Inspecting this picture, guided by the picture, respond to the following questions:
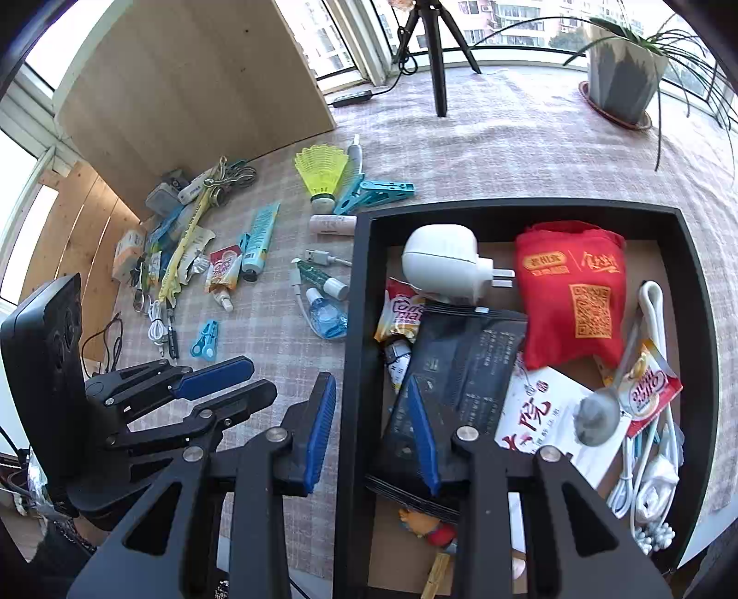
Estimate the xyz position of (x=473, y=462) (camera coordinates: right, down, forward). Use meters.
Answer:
(0.028, 0.042, 0.065)

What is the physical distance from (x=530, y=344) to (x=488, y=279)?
52 mm

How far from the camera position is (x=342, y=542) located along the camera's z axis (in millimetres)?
150

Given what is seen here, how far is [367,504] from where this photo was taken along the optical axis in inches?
7.03

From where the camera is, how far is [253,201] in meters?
0.362

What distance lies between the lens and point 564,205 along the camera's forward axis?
17.4cm

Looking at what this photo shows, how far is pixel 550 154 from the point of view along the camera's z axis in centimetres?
23.9

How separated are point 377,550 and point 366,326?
197 millimetres

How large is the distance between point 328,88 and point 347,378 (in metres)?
0.486

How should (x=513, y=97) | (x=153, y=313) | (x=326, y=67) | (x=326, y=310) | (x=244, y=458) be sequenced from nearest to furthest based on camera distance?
1. (x=244, y=458)
2. (x=326, y=310)
3. (x=513, y=97)
4. (x=153, y=313)
5. (x=326, y=67)

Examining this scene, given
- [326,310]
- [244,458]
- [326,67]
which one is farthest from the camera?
[326,67]

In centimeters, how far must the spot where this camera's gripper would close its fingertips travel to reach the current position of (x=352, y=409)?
6.2

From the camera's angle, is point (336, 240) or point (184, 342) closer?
point (336, 240)

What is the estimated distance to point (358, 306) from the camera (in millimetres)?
203

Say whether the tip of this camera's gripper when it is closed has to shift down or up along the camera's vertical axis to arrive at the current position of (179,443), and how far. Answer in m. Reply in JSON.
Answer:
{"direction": "down", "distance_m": 0.030}

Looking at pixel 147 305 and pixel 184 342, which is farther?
pixel 147 305

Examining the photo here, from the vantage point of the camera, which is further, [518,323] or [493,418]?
[518,323]

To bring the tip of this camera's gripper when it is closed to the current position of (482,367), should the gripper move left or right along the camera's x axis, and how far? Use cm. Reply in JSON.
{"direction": "right", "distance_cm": 6.7}

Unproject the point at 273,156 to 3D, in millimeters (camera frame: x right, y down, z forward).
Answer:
(-153, -237, 385)

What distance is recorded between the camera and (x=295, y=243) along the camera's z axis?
12.02 inches

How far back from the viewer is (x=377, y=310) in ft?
0.738

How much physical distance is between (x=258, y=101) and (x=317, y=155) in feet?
0.562

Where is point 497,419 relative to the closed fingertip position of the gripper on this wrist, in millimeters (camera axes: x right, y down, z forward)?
(73, 29, 15)

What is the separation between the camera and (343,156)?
0.962 ft

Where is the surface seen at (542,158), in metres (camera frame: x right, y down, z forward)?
(0.192, -0.166, 0.241)

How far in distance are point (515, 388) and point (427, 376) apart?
2.34 inches

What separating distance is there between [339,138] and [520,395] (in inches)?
14.85
